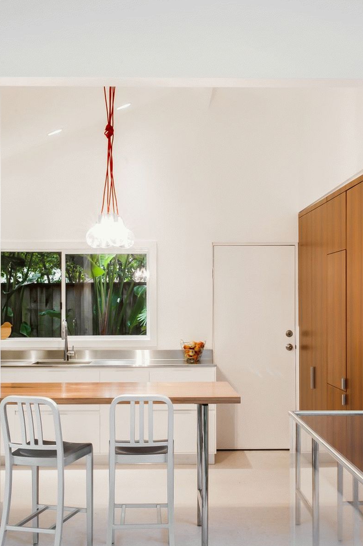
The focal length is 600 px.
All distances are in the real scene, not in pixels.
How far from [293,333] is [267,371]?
46cm

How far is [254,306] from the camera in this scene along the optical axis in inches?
235

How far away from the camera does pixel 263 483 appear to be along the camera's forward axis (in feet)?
15.9

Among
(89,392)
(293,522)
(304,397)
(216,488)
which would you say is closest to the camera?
(293,522)

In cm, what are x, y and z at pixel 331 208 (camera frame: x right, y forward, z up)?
(118, 470, 51)

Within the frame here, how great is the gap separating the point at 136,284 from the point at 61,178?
130 cm

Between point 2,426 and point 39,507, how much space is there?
2.88ft

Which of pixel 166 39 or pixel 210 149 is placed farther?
pixel 210 149

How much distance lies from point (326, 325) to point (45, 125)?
3.26 meters

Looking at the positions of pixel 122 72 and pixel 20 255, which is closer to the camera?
pixel 122 72

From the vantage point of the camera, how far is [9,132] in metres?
5.85

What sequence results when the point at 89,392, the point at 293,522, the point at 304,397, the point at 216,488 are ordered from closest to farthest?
1. the point at 293,522
2. the point at 89,392
3. the point at 216,488
4. the point at 304,397

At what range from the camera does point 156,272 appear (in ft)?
19.8

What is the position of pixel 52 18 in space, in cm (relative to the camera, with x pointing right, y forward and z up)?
(-59, 274, 116)

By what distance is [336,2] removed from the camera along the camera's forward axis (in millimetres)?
2738

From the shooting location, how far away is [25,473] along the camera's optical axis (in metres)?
5.26

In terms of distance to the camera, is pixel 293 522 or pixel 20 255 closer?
pixel 293 522

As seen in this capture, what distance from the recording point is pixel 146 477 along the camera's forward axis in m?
5.11

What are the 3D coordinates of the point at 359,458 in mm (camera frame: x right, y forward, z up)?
(634, 2127, -662)

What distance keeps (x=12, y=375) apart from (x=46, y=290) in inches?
39.3

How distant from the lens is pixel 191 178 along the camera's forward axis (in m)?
6.04

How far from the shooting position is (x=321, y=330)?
500 cm

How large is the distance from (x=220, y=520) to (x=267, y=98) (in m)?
4.01
